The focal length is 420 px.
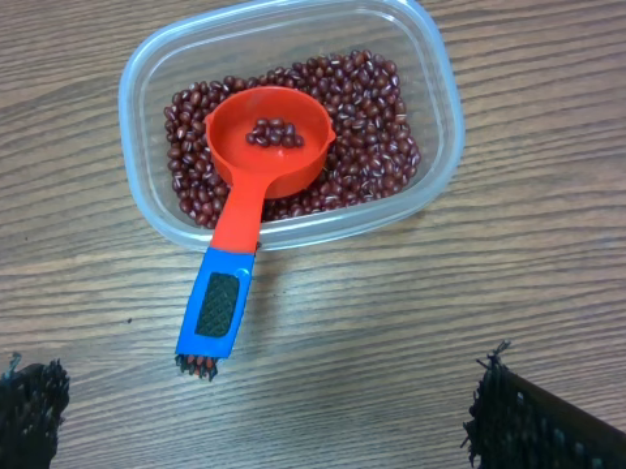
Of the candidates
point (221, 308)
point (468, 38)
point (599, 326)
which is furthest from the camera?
point (468, 38)

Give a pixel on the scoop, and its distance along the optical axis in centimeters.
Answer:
[239,241], 17.9 centimeters

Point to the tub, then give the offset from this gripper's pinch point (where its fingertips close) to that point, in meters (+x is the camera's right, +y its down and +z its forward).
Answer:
[450, 124], offset (0.072, -0.085, 0.105)

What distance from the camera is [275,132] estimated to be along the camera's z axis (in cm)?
24.1

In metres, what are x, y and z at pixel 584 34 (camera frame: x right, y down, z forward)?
(0.173, -0.128, 0.285)

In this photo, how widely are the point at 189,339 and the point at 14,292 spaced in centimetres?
16.9

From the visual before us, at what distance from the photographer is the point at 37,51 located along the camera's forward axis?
274 mm

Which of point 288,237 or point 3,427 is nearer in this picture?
point 3,427

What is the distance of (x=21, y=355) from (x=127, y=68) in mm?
189

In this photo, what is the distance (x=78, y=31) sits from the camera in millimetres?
277

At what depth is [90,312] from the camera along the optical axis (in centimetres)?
25.3

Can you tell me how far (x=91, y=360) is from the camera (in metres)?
0.249

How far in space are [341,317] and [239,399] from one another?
0.078 m

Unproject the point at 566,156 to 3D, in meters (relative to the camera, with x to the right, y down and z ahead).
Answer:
(0.155, -0.048, 0.274)

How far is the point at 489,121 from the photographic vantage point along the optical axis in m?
0.275

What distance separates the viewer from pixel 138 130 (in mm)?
199

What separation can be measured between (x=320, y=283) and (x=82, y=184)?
0.546ft

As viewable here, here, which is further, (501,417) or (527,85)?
(527,85)

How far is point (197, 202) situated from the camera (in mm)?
225
